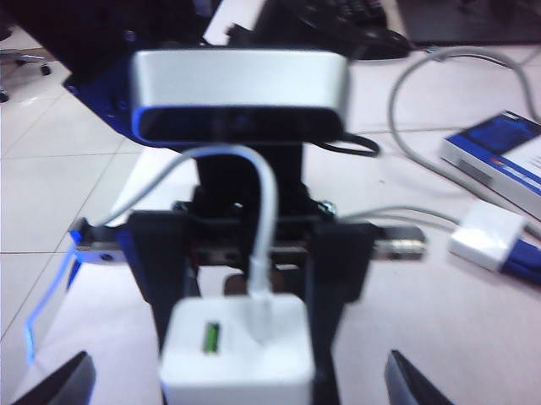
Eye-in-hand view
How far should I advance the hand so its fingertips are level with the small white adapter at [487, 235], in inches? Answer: 7.7 inches.
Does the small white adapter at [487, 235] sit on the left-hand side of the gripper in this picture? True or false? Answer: False.
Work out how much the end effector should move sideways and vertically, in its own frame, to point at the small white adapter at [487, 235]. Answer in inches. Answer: Right: 7.0 inches; down: 4.2 inches.
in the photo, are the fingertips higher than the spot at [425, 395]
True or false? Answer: True.
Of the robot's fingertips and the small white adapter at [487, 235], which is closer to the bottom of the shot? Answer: The robot's fingertips.
